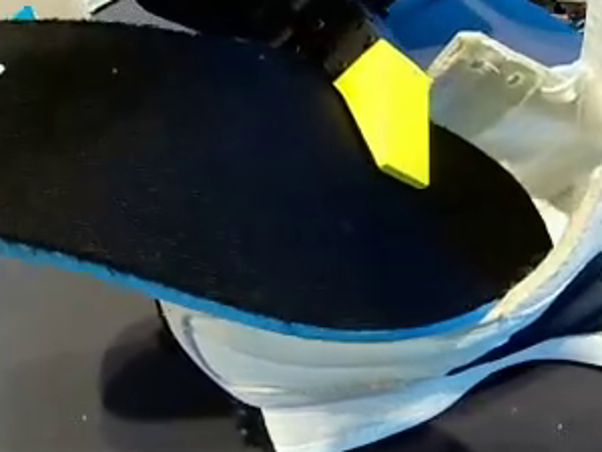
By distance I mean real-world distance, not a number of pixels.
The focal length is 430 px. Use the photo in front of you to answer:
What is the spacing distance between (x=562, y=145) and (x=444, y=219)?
89 mm

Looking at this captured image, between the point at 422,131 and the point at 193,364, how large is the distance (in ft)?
0.501

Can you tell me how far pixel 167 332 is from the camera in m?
0.214

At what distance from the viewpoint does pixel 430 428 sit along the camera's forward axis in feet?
0.501

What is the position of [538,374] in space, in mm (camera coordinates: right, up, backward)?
(102, -63, -155)

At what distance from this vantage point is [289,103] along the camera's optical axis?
3.98 inches

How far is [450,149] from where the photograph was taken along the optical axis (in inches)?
4.87

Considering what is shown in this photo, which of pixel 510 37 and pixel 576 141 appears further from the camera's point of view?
pixel 510 37

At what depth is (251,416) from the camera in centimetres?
17.5

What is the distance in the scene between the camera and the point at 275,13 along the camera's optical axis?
0.156 m

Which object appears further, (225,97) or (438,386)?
(438,386)

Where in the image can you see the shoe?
(596, 213)

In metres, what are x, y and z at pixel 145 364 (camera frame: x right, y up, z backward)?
(-0.085, -0.066, -0.205)

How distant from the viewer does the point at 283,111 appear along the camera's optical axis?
0.321 feet

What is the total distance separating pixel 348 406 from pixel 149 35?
133 mm

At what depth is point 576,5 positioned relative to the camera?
2.026 metres

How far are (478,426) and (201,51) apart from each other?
0.542 ft

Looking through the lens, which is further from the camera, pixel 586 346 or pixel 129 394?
pixel 129 394
